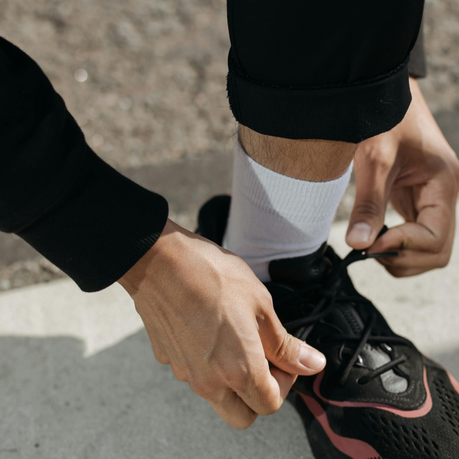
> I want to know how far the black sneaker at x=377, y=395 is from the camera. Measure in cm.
90.2 cm.
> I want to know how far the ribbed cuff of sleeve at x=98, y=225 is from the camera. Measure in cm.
77.2 cm.
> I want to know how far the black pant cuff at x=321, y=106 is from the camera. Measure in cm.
78.8 cm.
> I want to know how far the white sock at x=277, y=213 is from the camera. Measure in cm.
87.8 cm.
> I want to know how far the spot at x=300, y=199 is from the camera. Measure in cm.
86.4 cm.
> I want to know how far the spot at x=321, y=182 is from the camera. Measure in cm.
85.2 cm.
